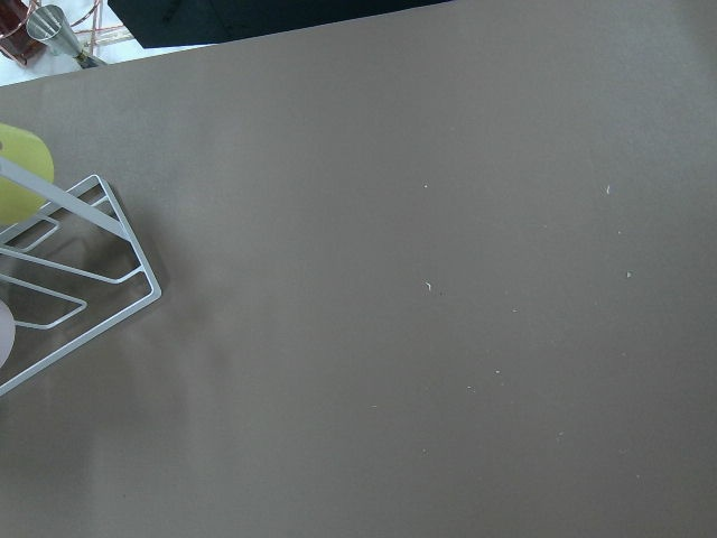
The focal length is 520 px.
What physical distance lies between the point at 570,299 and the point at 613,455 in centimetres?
11.7

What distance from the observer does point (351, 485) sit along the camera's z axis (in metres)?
0.396

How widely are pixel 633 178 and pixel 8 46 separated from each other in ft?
2.234

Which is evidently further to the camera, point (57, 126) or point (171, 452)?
point (57, 126)

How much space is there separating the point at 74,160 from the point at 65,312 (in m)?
0.144

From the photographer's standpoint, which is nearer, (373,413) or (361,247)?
(373,413)

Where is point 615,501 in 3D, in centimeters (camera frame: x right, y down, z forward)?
(18.3, 16.4, 37.1)

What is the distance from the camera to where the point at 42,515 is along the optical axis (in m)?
0.420

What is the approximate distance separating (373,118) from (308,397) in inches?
9.70

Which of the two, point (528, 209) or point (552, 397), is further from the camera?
point (528, 209)

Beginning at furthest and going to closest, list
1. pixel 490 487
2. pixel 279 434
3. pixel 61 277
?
pixel 61 277, pixel 279 434, pixel 490 487

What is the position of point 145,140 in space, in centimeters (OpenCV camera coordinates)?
(-19.9, -12.2, 48.6)

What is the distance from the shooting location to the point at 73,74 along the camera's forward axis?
1.678 ft

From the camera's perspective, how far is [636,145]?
1.402 ft

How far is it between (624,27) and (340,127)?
262mm

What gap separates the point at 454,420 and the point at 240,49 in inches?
15.18

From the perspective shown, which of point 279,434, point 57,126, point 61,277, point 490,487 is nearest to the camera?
point 490,487

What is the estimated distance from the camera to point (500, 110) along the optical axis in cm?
44.9

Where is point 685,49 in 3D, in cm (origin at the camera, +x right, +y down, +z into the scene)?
(27.7, -18.9, 44.0)

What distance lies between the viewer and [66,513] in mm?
418

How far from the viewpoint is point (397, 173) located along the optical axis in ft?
1.469

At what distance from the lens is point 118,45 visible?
24.38 inches

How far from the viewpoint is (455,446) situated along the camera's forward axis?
1.290 feet
